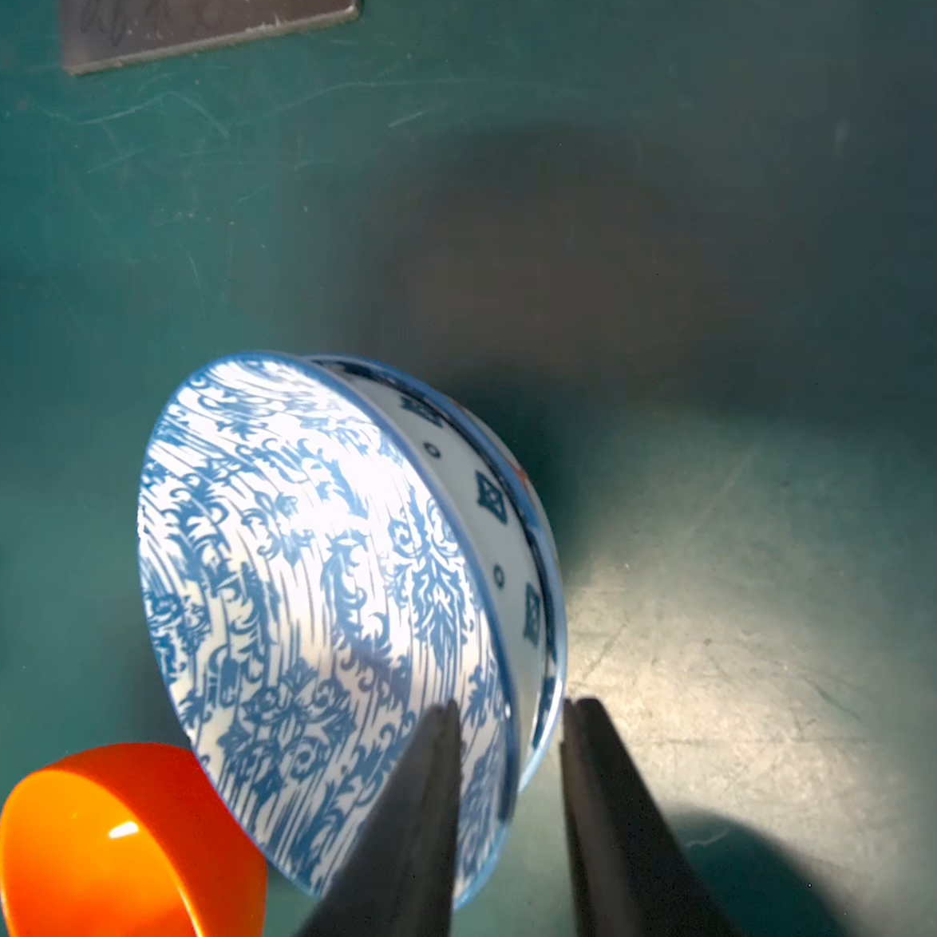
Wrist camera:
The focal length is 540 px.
Operator: lateral offset of the blue-and-white bowl @ (314, 595) from the gripper fingers (cm)? Positive means right.
Robot: -5.8
Operator: How far in the gripper's pointing direction does the blue-and-white bowl @ (314, 595) lie beyond the fingertips (cm)?
Robot: 5.8
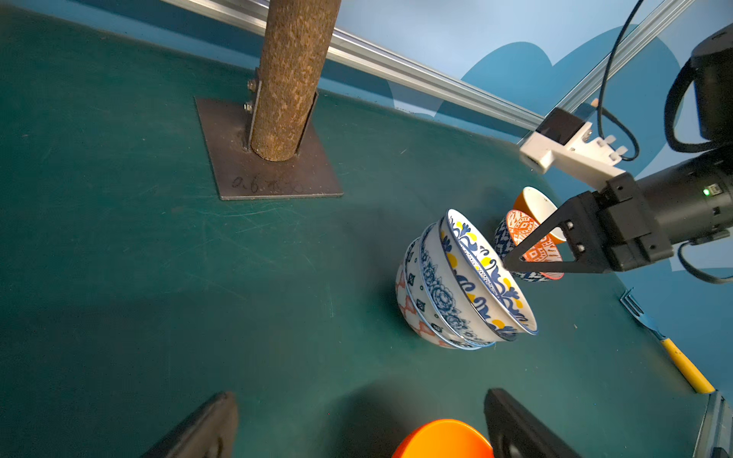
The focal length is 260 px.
Operator: lateral offset of the trunk @ (291, 79) from the gripper fingers (cm)? Positive means right.
Robot: -6.2
Operator: How far in the gripper's pointing direction does the trunk @ (291, 79) lie beyond the fingertips (cm)?
Robot: 20.0
